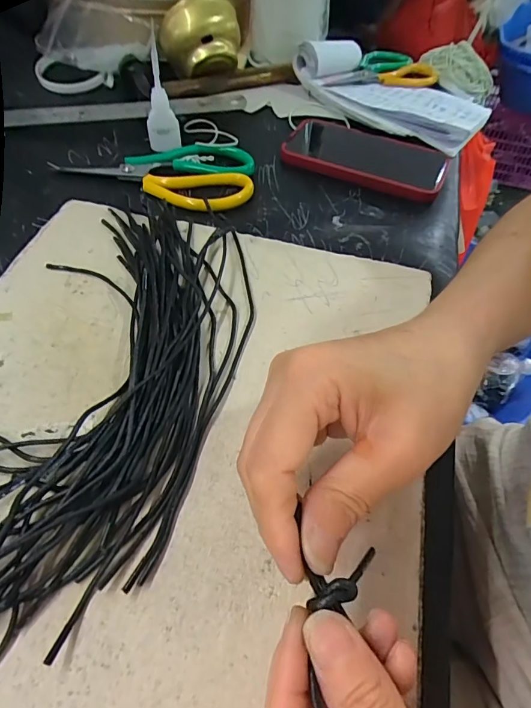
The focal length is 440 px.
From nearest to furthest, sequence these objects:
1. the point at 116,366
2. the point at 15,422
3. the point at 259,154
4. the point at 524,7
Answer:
1. the point at 15,422
2. the point at 116,366
3. the point at 259,154
4. the point at 524,7

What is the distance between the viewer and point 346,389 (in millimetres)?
156

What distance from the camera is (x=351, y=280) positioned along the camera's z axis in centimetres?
32.4

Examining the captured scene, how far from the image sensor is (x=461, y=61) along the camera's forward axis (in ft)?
2.006

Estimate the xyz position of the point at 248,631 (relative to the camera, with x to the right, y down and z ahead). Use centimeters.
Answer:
(-0.7, 12.0, 18.7)

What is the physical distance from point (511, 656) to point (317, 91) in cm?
57.7

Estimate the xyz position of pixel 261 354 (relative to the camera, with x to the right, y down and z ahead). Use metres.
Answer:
(-0.002, 0.001, 0.277)

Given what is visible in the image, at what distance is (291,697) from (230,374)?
0.540 ft

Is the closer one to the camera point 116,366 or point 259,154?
point 116,366

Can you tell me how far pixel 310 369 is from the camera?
0.156 m

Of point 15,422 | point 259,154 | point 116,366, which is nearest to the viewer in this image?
point 15,422

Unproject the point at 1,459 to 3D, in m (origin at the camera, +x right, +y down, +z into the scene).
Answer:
(-0.137, 0.055, 0.227)

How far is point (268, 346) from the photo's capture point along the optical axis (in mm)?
282

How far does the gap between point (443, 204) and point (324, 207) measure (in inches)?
4.84

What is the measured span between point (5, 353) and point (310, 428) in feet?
0.697

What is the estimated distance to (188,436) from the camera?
0.237 meters

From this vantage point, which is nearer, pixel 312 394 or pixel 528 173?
pixel 312 394

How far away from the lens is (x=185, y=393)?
0.253 metres

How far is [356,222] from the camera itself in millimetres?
401

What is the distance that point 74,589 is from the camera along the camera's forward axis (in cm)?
19.5

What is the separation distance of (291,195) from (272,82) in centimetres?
23.5

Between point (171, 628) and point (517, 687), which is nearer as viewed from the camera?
point (171, 628)

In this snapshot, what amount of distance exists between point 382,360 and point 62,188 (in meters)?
0.379
